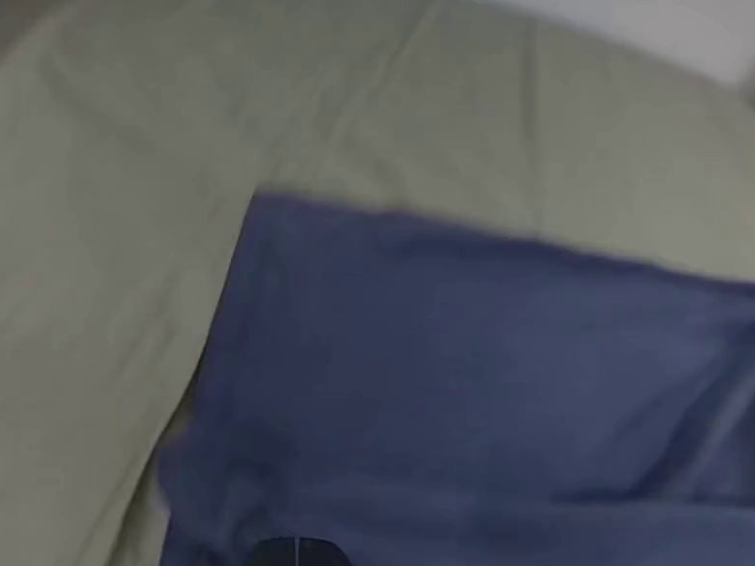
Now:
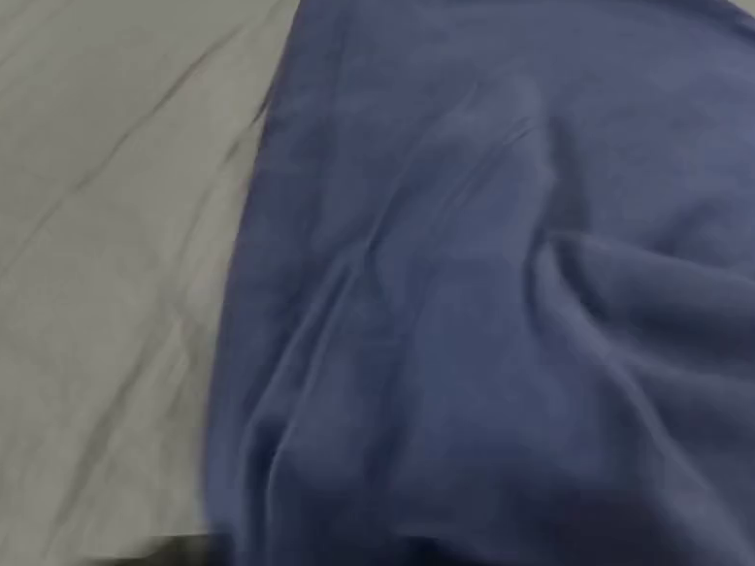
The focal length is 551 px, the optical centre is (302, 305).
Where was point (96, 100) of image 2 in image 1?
out of view
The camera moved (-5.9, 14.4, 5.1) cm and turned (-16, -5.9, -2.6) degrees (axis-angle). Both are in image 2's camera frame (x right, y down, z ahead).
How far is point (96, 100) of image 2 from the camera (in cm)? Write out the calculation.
Same point in image 1: out of view, so can't triangulate
Depth by eye ≈ 16.5 cm
